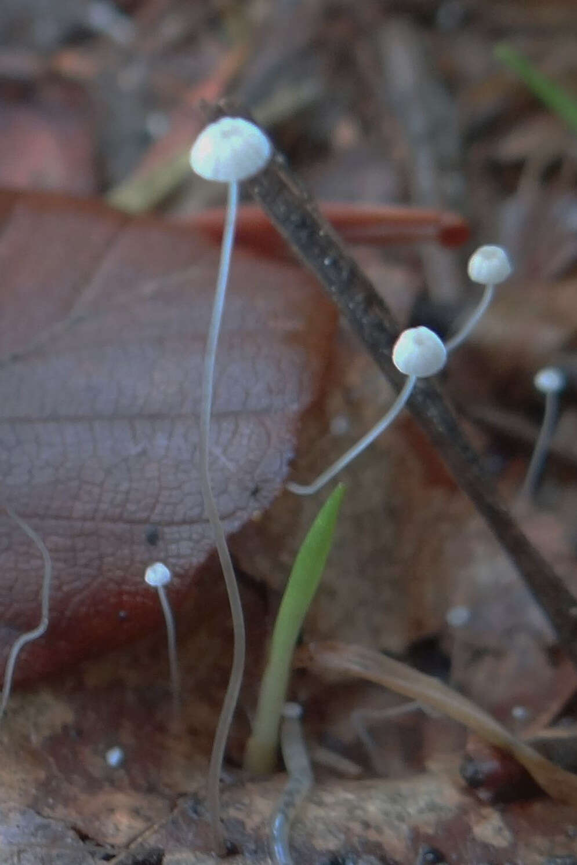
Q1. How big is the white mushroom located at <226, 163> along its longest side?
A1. 44 millimetres

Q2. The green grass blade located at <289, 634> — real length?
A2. 19 millimetres

